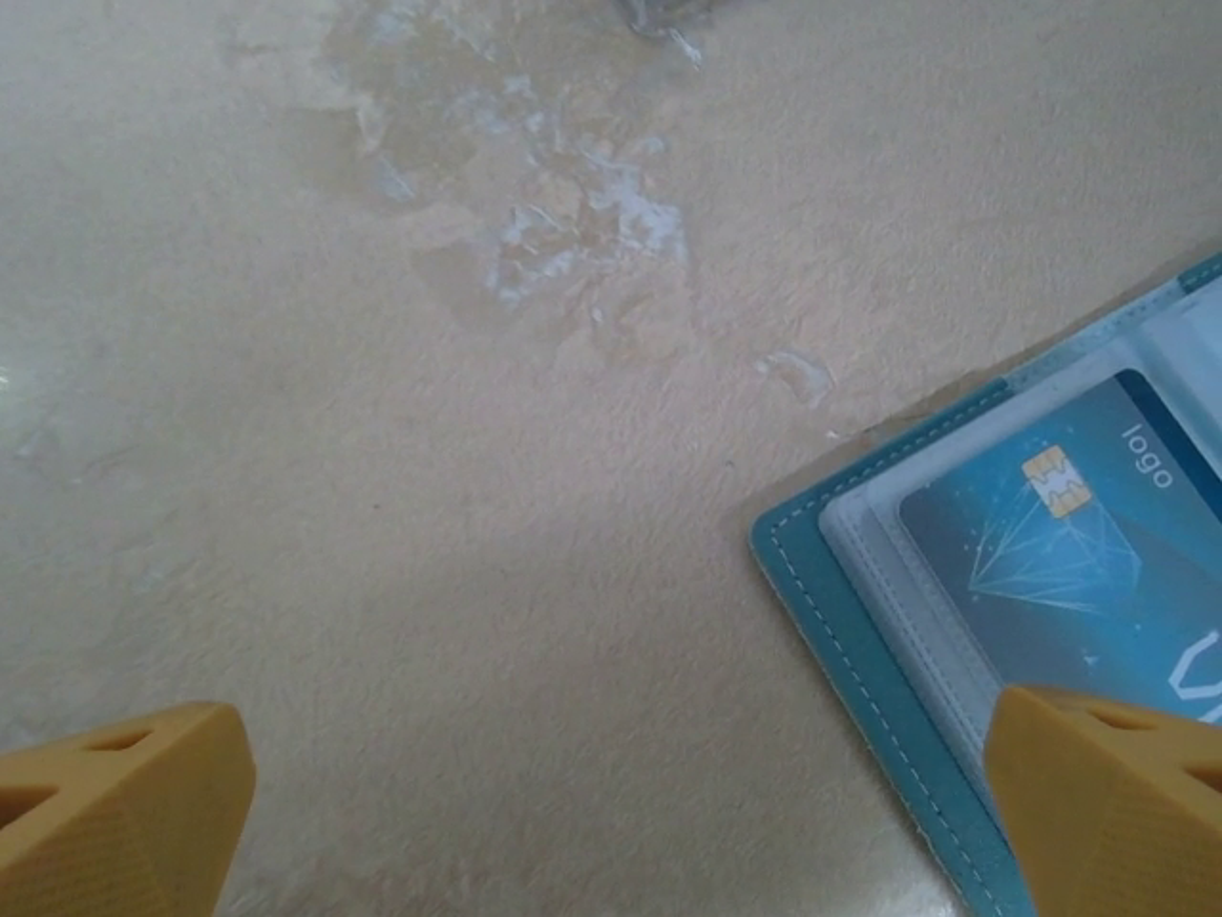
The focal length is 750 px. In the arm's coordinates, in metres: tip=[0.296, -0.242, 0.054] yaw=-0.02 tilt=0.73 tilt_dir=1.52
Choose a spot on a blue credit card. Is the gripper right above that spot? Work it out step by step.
Blue credit card: pixel (1072, 539)
Spot straight below the gripper: (601, 708)
Offset right in the image ≈ 0.080 m
Offset up in the image ≈ 0.029 m
Image right, in the arm's axes = (cos(yaw), sin(yaw)) = (cos(-0.02), sin(-0.02)) = (1.000, -0.020)
Image up, in the arm's axes = (-sin(yaw), cos(yaw)) = (0.020, 1.000)
Move = offset right · image right + offset up · image up = 0.080 · (1.000, -0.020) + 0.029 · (0.020, 1.000) = (0.081, 0.027) m
New position = tip + move = (0.296, -0.242) + (0.081, 0.027) = (0.377, -0.215) m
Distance to move = √(0.081² + 0.027²) = 0.085 m
Lined up (within 0.02 m)? 0.085 ≥ 0.02, so no
